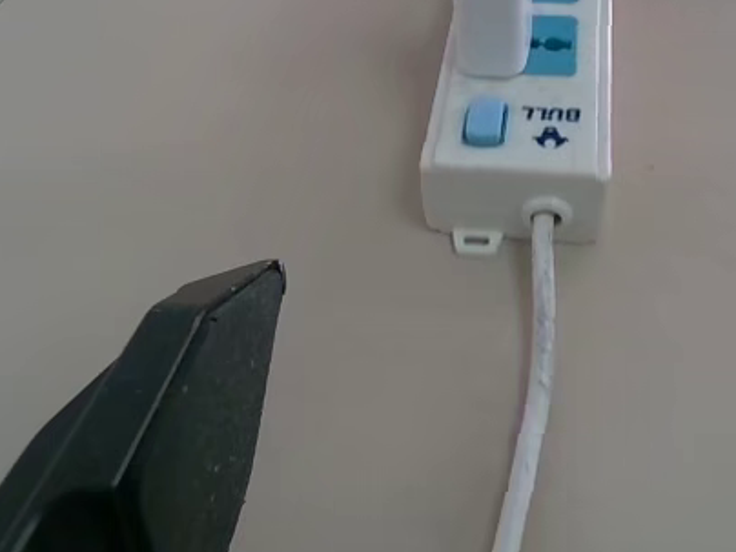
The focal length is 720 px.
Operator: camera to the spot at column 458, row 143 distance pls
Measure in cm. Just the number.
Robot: 21.6
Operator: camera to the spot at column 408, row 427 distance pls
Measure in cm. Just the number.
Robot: 19.8
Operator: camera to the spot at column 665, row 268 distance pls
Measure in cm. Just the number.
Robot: 22.1
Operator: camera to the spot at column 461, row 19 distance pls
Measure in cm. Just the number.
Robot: 21.5
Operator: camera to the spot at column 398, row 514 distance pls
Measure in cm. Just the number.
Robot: 18.5
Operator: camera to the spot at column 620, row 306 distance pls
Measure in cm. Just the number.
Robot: 21.4
